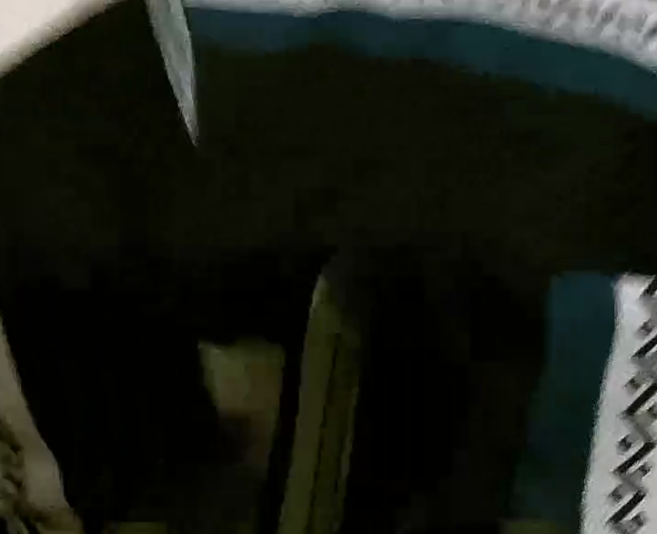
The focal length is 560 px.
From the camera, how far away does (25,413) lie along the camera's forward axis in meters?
0.121

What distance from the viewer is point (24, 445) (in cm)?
12.1

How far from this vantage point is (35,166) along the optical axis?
124 mm

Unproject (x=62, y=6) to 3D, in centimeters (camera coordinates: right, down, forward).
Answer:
(-10.3, -10.2, 18.3)

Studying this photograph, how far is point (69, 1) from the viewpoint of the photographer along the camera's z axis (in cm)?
18.3

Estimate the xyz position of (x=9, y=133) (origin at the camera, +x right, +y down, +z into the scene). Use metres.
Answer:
(-0.082, -0.035, 0.124)

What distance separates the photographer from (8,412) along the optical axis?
12.1 cm

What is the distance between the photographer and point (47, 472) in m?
0.120

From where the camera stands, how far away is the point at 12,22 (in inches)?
7.30

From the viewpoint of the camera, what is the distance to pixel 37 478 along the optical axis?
0.120 metres

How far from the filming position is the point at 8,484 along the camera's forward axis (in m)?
0.120

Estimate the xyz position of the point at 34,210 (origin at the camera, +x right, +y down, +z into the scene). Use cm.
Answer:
(-7.2, -1.4, 12.3)
